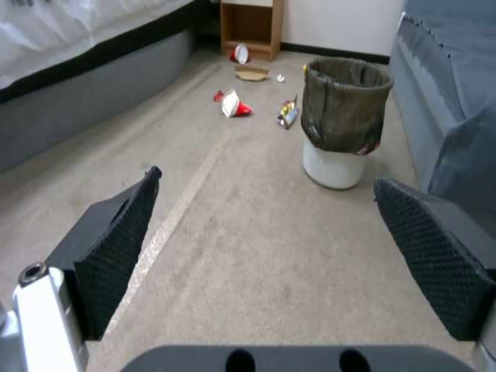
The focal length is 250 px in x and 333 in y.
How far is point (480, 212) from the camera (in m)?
0.600
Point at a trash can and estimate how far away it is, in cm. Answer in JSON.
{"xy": [346, 89], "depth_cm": 66.3}
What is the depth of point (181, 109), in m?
1.205
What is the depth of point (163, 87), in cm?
138.4
